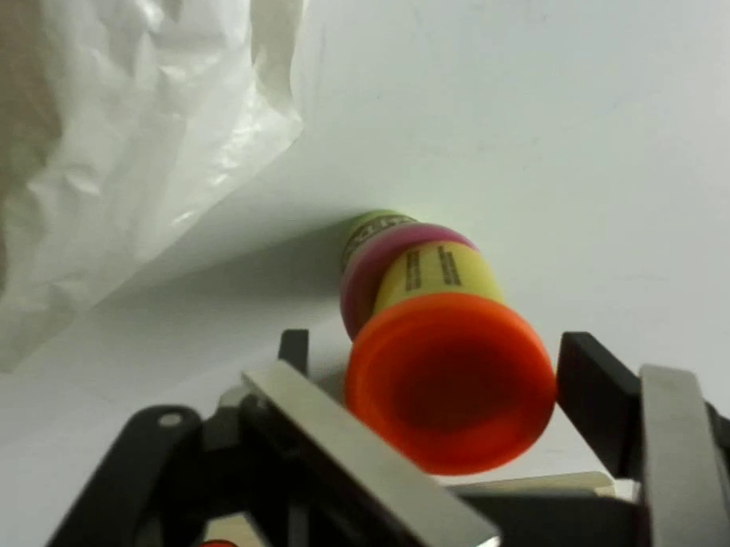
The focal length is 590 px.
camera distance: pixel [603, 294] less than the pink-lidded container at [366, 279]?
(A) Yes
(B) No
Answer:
(B)
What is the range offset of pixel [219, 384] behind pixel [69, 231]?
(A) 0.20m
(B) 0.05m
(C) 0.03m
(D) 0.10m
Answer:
(D)
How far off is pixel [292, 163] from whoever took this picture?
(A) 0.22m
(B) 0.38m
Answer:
(A)
